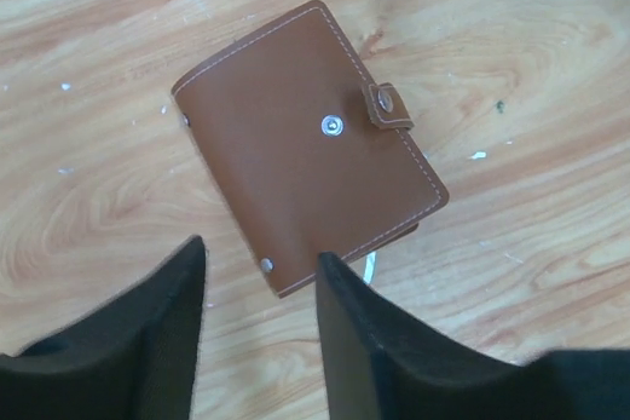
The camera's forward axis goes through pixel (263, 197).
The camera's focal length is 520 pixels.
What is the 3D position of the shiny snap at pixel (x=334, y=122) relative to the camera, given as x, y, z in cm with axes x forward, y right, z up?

(21.9, 3.0, 3.1)

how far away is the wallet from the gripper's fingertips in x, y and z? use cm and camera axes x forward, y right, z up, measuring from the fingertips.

(6.9, 2.9, 2.3)

